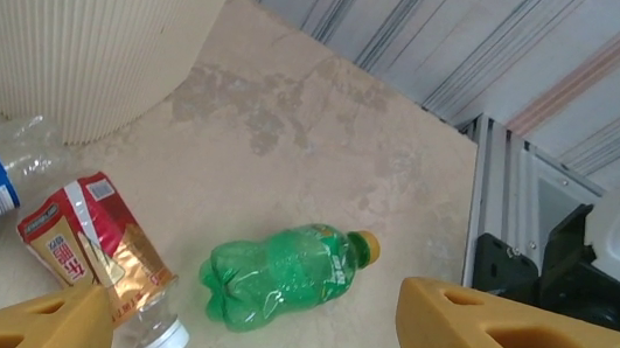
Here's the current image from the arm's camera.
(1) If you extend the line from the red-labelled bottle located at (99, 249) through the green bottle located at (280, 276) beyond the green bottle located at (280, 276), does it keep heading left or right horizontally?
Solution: right
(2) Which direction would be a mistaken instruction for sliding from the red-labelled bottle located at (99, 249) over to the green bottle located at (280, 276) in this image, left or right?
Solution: left
